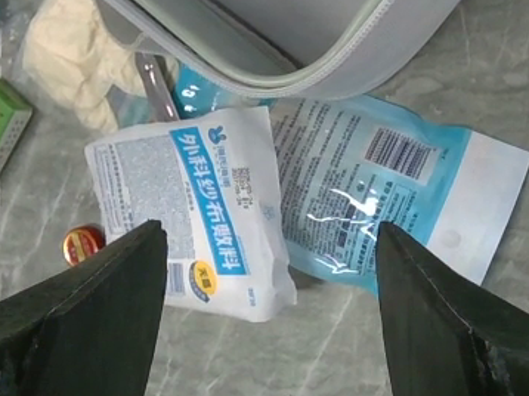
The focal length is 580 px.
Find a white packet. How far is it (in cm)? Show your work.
Location: (201, 175)
Edges: (175, 122), (206, 310)
Size in pixels = sqrt((206 - 175)^2 + (310 - 122)^2) = 191 px
True size ≈ 9.1 cm
Distance = focal length * true size / size in pixels = 580 * 9.1 / 191 = 27.6 cm
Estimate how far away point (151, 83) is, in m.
0.308
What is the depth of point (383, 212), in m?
0.256
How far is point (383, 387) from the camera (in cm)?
28.1
